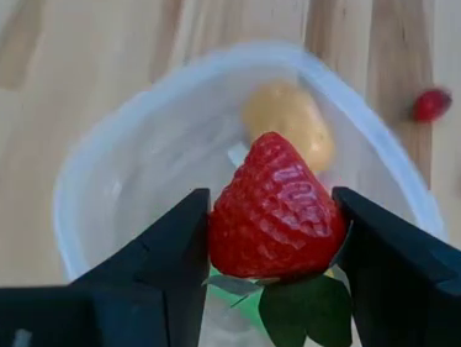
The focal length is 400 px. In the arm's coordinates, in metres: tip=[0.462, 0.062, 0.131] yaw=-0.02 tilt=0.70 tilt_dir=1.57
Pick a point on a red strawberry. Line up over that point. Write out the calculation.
Red strawberry: pixel (274, 217)
Where the gripper would land: (275, 205)
Gap right in the picture ≈ -0.002 m
Gap up in the picture ≈ -0.007 m
Picture right, in the arm's axes = (cos(yaw), sin(yaw)) = (cos(-0.02), sin(-0.02)) = (1.000, -0.020)
Picture up, in the arm's axes = (-sin(yaw), cos(yaw)) = (0.020, 1.000)
Move = gap right * picture right + gap up * picture up = -0.002 * (1.000, -0.020) + (-0.007) * (0.020, 1.000) = (-0.002, -0.007) m
Goal = tip + move = (0.462, 0.062) + (-0.002, -0.007) = (0.460, 0.055) m
Length of the move = sqrt((-0.002)^2 + (-0.007)^2) = 0.007 m
Lined up to begin with (within 0.02 m)? 0.007 < 0.02, so yes
